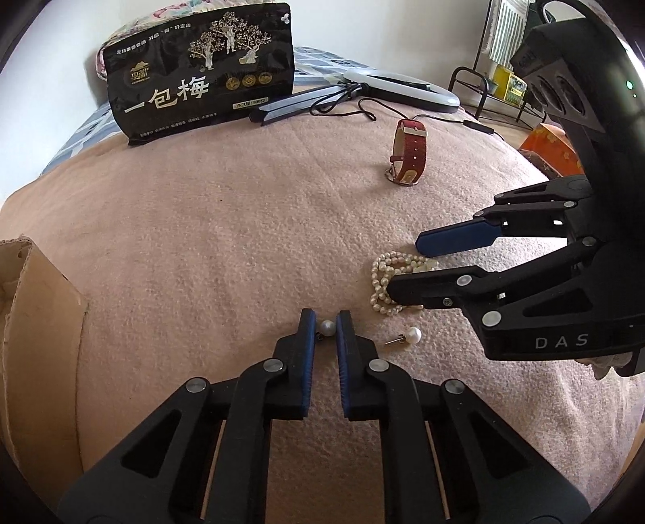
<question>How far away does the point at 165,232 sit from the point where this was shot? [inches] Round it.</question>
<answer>6in</answer>
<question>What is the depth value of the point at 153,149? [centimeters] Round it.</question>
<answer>22cm</answer>
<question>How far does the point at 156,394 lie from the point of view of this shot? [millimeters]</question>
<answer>87mm</answer>
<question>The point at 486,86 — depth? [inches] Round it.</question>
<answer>43in</answer>
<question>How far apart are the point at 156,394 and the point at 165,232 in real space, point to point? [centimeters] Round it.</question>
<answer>11cm</answer>
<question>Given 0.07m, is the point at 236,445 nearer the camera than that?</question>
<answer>yes</answer>
